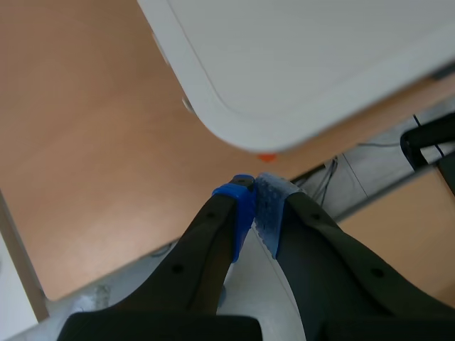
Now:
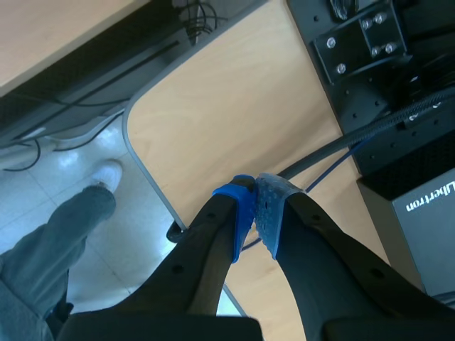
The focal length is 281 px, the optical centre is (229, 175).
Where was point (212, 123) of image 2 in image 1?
hidden
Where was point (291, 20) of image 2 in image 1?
[439, 180]
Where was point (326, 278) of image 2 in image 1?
on the gripper
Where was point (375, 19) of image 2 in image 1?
out of view
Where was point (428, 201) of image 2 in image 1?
out of view
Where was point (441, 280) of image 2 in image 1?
out of view
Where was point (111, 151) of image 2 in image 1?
hidden
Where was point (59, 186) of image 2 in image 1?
hidden
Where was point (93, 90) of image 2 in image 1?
hidden
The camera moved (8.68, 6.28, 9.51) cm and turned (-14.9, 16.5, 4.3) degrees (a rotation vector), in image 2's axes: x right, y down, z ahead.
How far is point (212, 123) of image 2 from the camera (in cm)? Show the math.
Match in image 1: hidden, so can't triangulate
Depth by eye: about 33.6 cm
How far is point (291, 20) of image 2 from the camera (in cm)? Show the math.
Match in image 1: (439, 180)
Lens distortion: small
Corrected for the turn = (439, 180) rotated by (14.9, -16.5, -4.3) degrees = (334, 99)
Parallax in y = 99 - 20 = 79 px
Pixels from centre = 99 - 175 = -76 px
Depth = (focal length * move down - pixels from centre * move ahead) / parallax = (281 * 6.28 - (-76) * 9.51) / 79 = (1764.68 - (-722.76)) / 79 = 2487.44 / 79 = 31.5 cm
